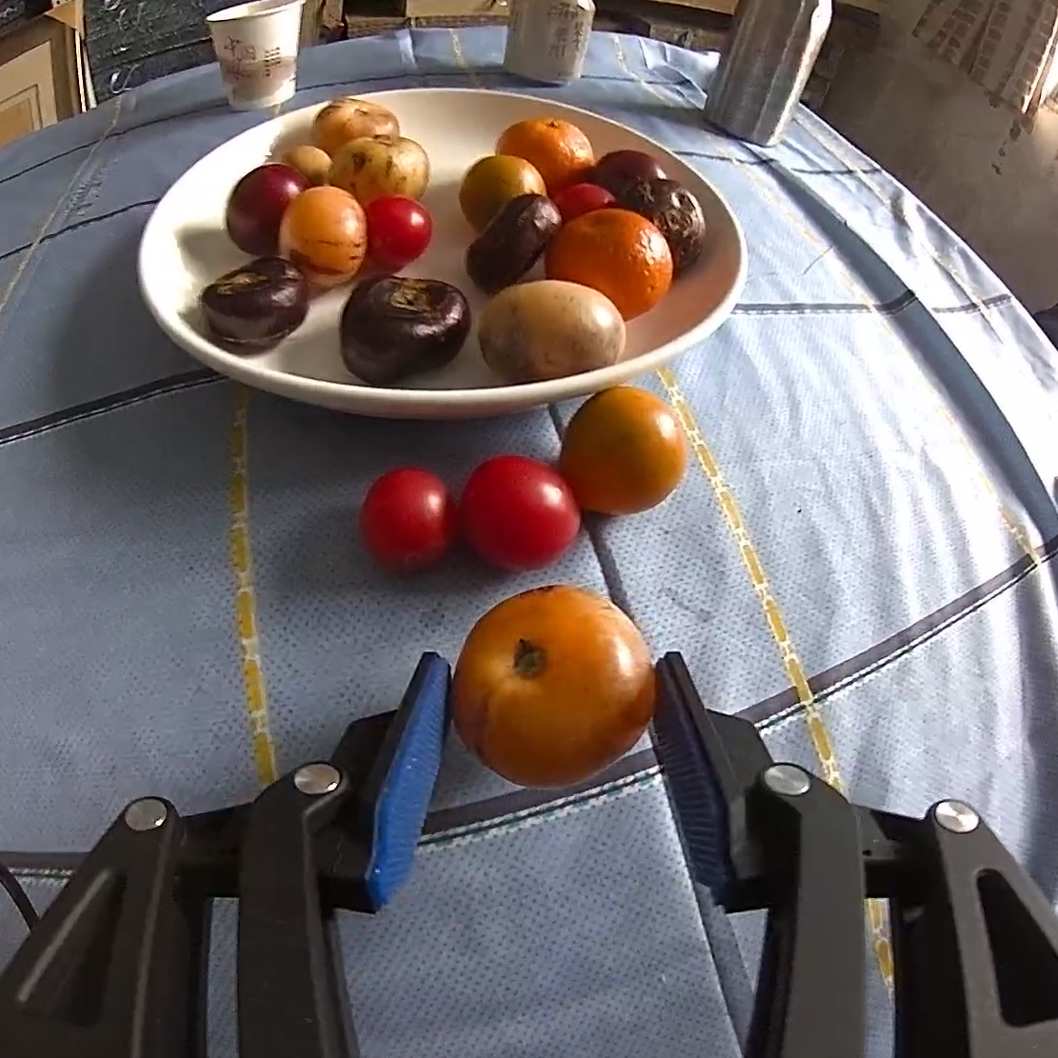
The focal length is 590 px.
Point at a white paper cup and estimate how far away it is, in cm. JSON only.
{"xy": [269, 75], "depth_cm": 29.4}
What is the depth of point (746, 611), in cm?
17.6
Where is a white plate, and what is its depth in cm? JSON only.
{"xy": [185, 247], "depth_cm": 18.9}
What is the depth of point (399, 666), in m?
0.152
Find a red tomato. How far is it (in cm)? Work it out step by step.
Location: (518, 509)
Endpoints: (490, 459), (544, 565)
Size in the image = sqrt((544 - 490)^2 + (565 - 459)^2) = 119 px
Actual size: about 3.2 cm
Depth = focal length * actual size / size in the image = 590 * 3.2 / 119 = 15.9 cm
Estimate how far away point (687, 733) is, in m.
0.093
